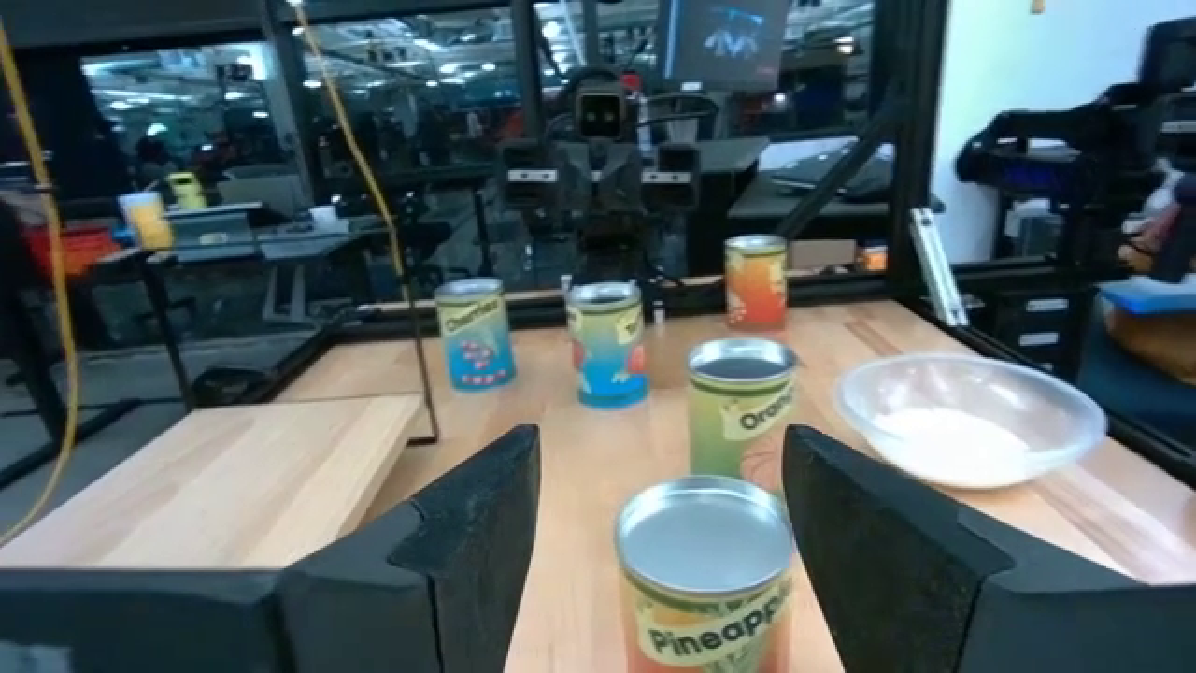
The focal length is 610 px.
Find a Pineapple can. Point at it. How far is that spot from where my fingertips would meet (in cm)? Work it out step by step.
Where the fingertips would meet: pixel (659, 448), depth ~ 11.0 cm
Pineapple can: pixel (709, 559), depth ~ 20.8 cm
Forward = object depth - fingertip depth = 20.8 - 11.0 = 9.8 cm
Right of the fingertips ~ 2.6 cm
Down from the fingertips ~ 5.6 cm
Straight-line distance = sqrt(forward**2 + right**2 + down**2) = sqrt(9.8**2 + 2.6**2 + 5.6**2) = 11.6 cm
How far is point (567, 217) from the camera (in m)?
0.623
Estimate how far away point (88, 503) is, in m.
0.372
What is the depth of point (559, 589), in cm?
33.5
